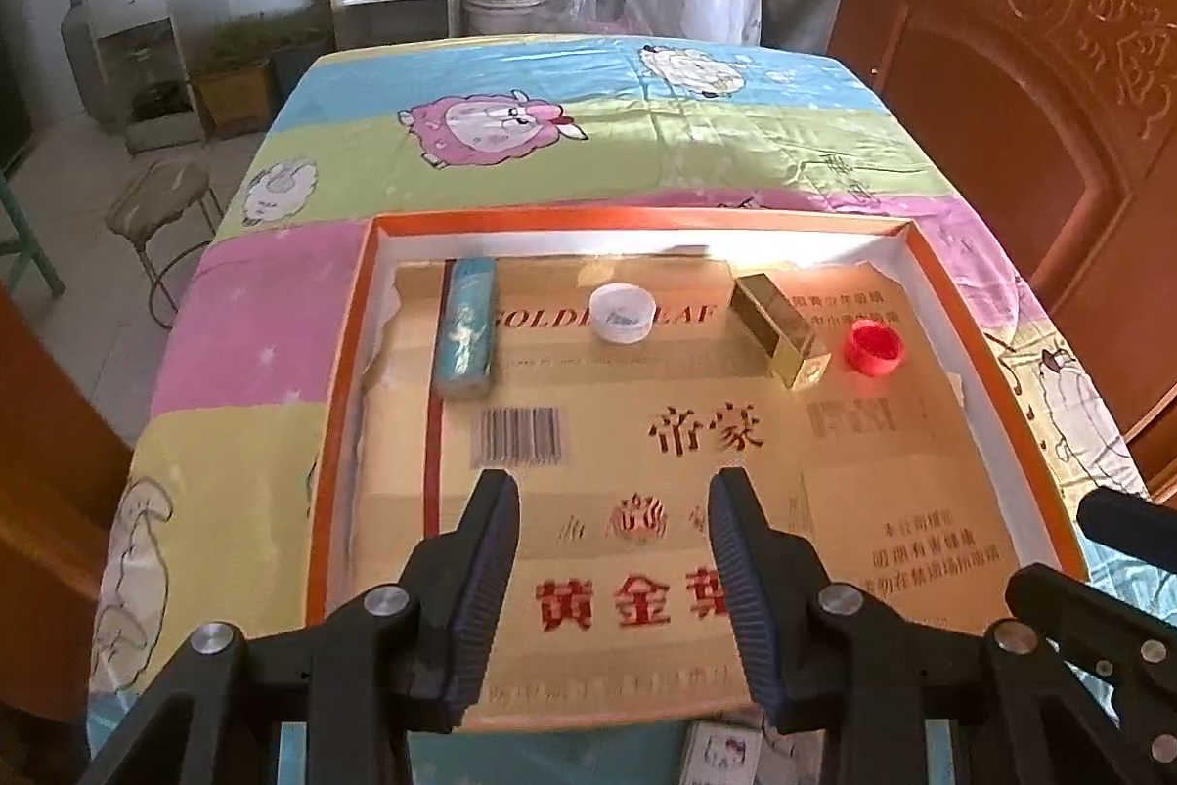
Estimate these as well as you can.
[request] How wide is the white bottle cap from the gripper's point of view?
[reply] roughly 0.029 m
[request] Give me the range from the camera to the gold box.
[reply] roughly 0.265 m
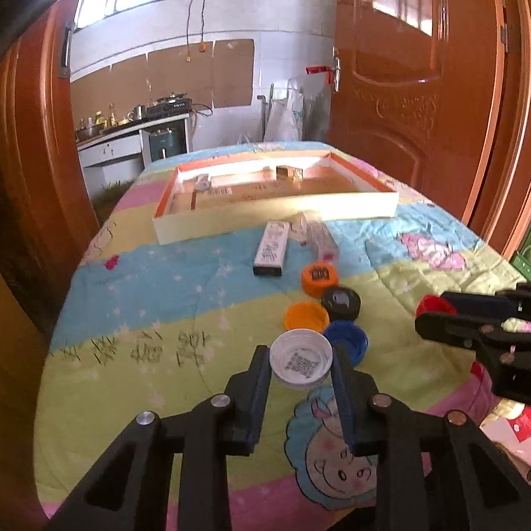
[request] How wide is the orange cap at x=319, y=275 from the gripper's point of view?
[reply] roughly 0.032 m
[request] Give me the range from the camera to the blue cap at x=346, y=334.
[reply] roughly 0.162 m
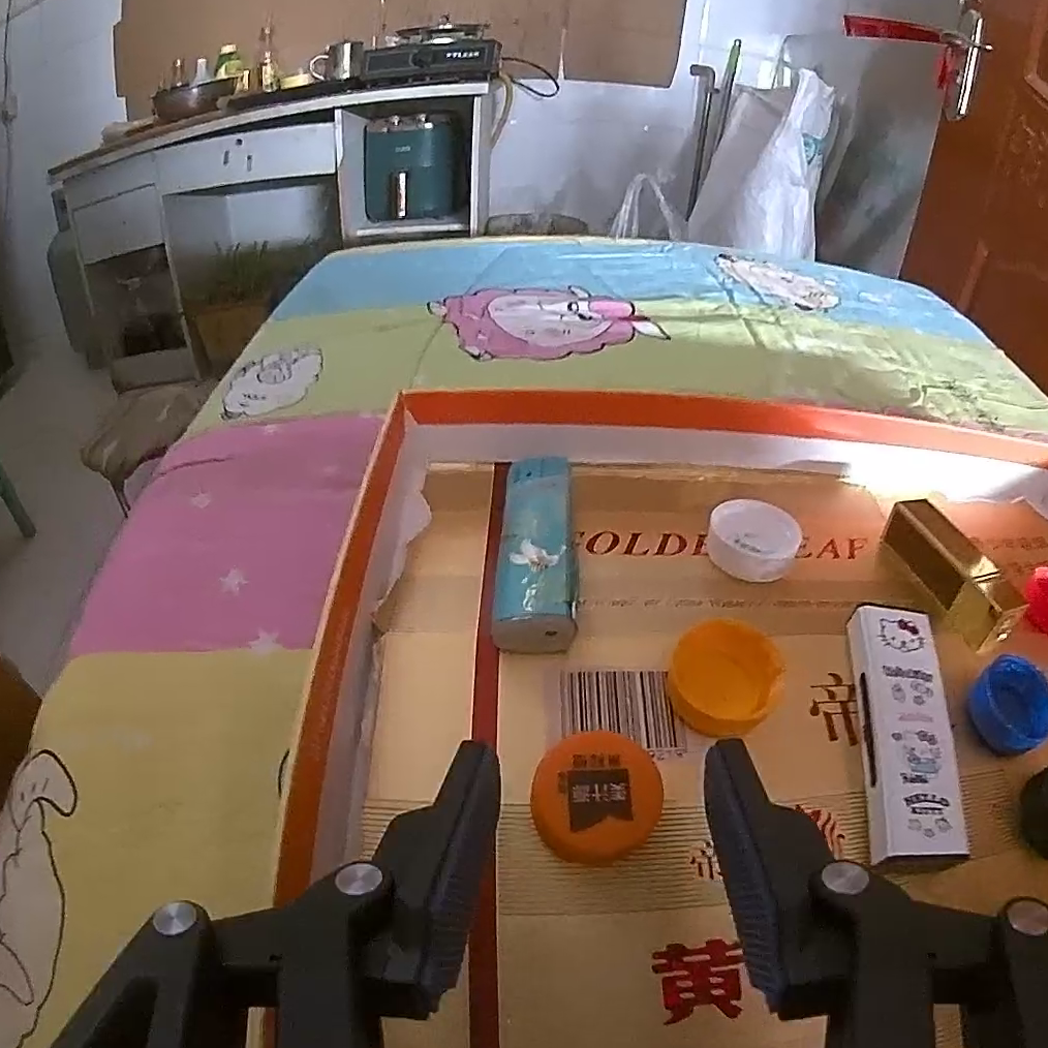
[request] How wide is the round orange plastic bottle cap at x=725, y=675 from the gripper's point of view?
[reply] roughly 0.030 m
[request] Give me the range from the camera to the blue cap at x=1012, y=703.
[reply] roughly 0.165 m
